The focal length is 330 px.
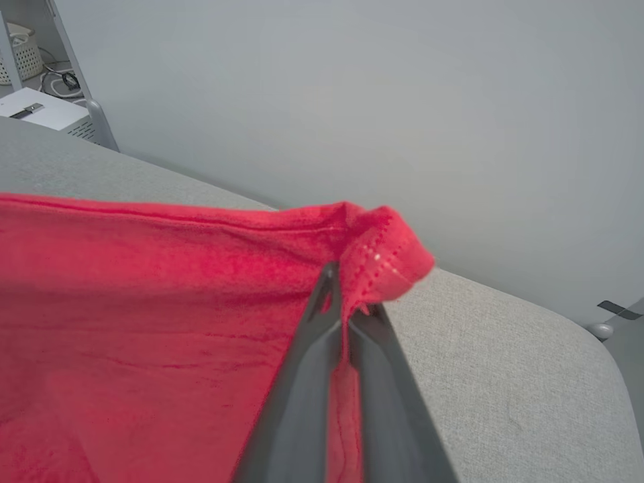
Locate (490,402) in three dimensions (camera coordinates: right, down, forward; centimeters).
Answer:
(16.7, 15.9, 31.7)

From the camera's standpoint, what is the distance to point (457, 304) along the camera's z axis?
0.398 metres

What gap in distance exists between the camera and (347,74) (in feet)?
1.525

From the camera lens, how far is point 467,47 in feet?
1.228

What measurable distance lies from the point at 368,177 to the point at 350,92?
0.475 feet

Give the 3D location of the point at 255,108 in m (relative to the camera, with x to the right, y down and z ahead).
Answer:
(-0.117, -0.235, 0.580)

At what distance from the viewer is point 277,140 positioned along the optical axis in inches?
23.89

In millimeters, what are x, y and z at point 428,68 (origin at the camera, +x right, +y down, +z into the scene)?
(135, -220, 409)

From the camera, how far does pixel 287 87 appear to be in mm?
523

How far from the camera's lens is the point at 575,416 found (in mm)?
323

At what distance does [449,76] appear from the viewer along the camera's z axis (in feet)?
1.326

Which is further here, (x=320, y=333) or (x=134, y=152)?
(x=134, y=152)

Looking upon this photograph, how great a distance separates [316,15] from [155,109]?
44.0 centimetres

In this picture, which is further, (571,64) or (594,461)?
(571,64)

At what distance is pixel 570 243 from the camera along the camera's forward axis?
0.480m

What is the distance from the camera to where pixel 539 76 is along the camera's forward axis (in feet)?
1.183

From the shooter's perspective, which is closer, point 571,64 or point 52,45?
point 571,64

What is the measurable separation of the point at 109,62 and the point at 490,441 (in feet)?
2.921

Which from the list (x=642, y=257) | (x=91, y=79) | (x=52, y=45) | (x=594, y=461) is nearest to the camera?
(x=594, y=461)

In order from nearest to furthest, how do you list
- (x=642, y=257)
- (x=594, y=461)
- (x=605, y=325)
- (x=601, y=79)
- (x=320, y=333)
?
(x=320, y=333) → (x=594, y=461) → (x=601, y=79) → (x=642, y=257) → (x=605, y=325)

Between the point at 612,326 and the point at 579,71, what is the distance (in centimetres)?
45.2

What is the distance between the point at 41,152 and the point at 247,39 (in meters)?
0.343

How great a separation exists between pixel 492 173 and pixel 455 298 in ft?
0.645
